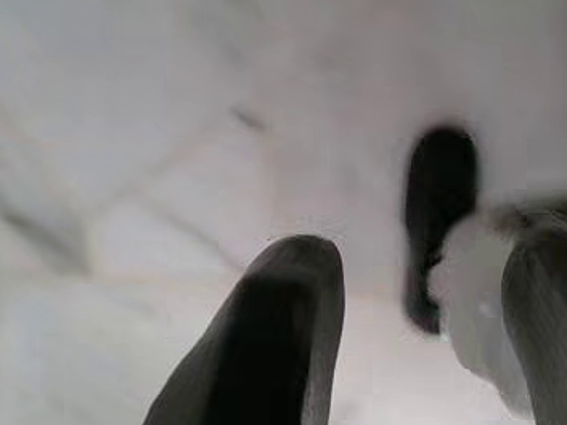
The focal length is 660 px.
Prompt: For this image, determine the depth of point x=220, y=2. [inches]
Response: 24.8 in

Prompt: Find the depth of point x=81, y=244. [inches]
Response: 26.6 in

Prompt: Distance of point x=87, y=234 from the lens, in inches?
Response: 26.5 in

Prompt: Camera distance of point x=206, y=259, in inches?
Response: 25.6 in

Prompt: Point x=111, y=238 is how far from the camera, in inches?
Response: 26.3 in

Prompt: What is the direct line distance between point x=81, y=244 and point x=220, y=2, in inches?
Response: 10.7 in

